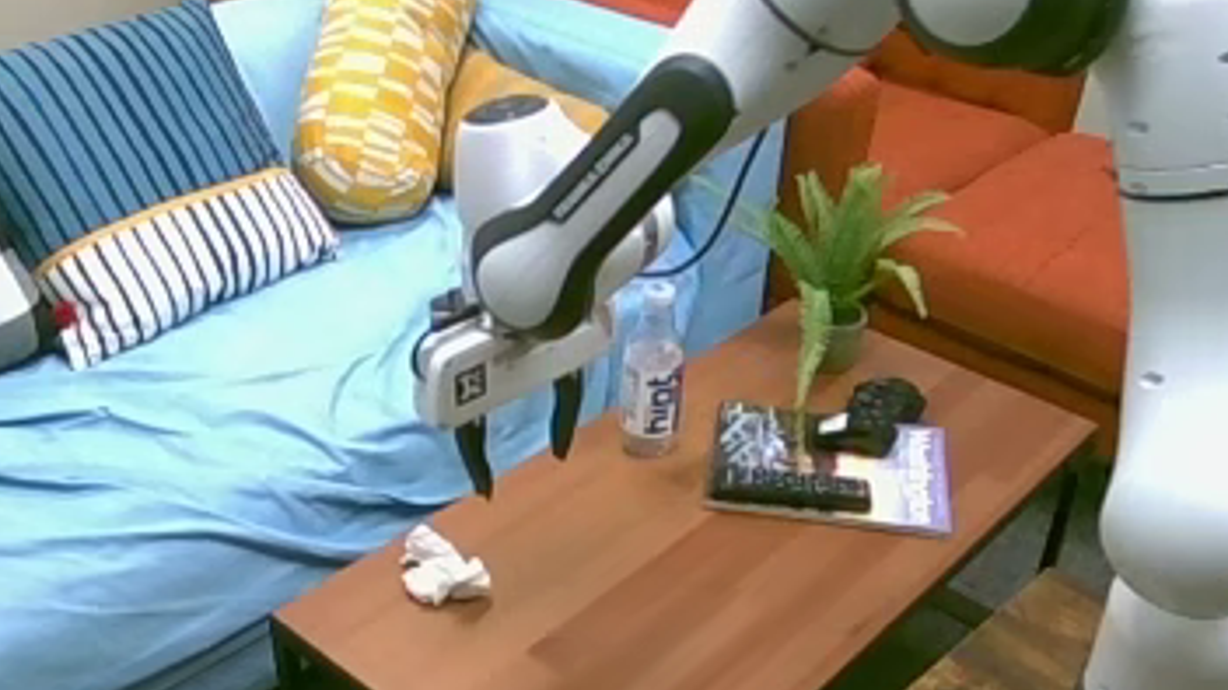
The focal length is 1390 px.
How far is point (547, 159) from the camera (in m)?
1.042
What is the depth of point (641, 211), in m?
0.911
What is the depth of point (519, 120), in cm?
103.7
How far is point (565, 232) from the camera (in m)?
0.940
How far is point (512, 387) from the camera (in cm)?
117.8
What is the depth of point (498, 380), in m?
1.164
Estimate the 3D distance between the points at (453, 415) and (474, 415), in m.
0.024
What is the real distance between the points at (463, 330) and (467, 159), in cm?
14.6
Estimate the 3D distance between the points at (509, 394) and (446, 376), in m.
0.076
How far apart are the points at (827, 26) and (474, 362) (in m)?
0.427
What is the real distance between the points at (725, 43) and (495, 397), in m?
0.405
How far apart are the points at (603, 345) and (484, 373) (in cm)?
13.2
